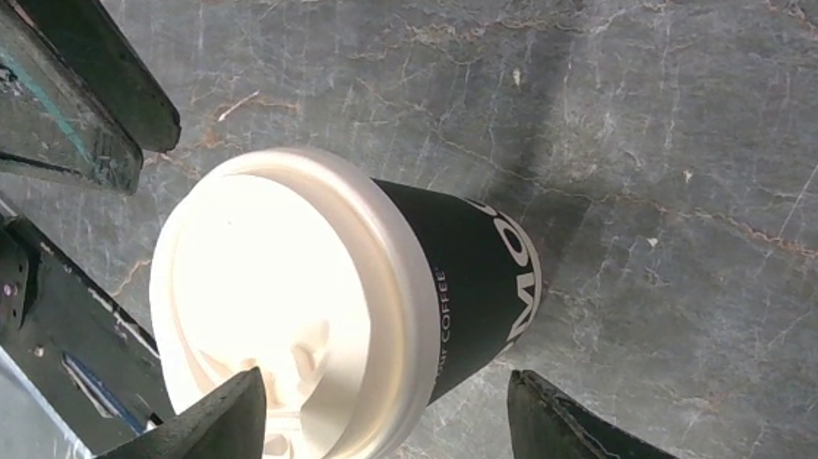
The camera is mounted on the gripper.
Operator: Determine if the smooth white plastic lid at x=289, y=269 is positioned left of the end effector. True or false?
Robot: True
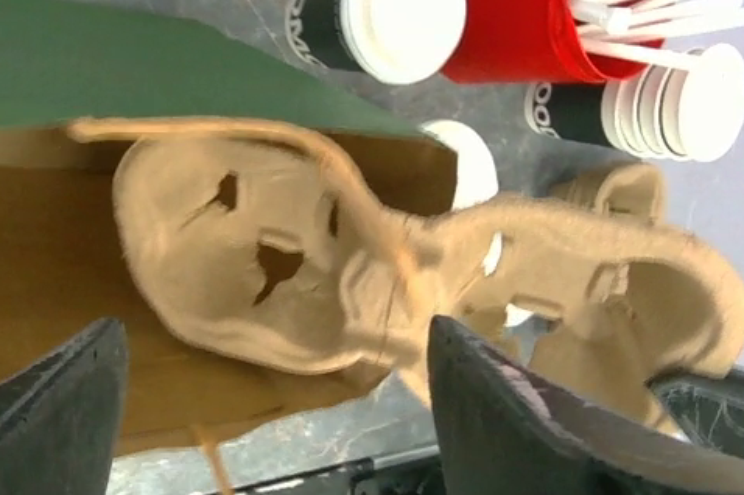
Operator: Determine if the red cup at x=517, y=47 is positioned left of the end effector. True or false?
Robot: False
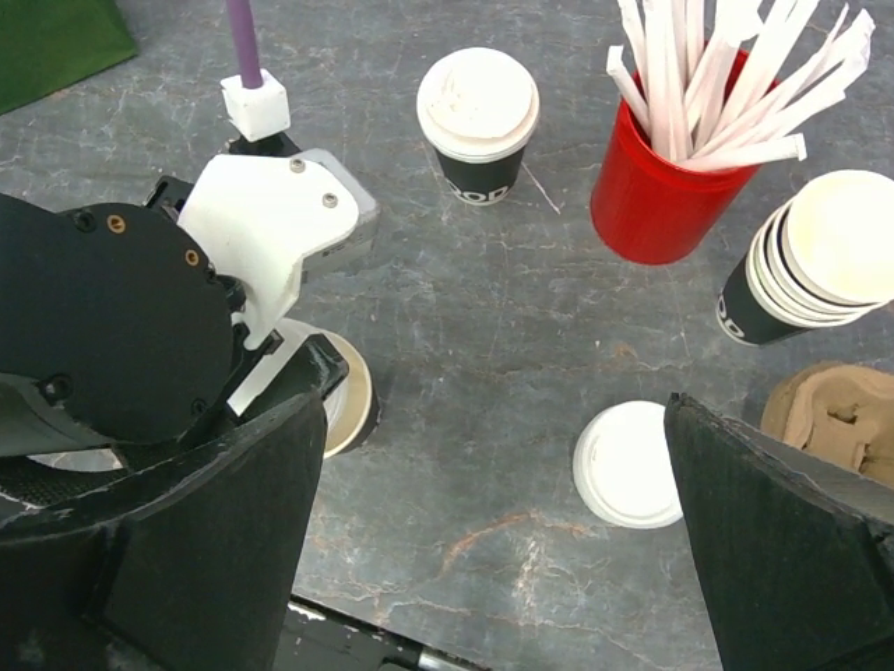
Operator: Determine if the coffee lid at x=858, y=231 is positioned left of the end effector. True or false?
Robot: False
